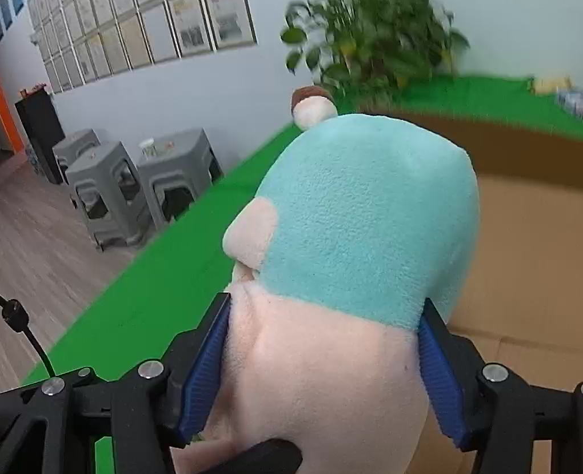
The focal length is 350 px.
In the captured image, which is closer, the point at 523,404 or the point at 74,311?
the point at 523,404

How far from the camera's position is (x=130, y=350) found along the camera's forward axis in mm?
406

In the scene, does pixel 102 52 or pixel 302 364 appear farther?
pixel 102 52

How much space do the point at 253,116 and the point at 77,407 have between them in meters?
1.714

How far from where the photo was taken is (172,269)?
510mm

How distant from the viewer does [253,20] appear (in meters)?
1.299

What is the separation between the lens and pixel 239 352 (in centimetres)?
10.1

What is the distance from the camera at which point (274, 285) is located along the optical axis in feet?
0.359

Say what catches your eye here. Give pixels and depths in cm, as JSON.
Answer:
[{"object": "plush toy", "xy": [360, 224], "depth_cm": 10.6}, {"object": "green table", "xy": [182, 270], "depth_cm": 50.4}]

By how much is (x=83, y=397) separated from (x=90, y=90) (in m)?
2.996

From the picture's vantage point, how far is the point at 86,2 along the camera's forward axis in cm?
164.3

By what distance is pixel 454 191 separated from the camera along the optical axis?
0.373 ft

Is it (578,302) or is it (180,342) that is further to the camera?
(578,302)

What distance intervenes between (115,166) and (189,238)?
1.408m

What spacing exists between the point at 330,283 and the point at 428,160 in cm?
5.4

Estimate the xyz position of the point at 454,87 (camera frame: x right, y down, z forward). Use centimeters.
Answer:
(46.2, -42.1, 85.5)

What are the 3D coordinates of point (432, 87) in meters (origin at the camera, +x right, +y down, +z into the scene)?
(0.398, -0.422, 0.875)

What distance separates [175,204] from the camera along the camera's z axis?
1.646 m
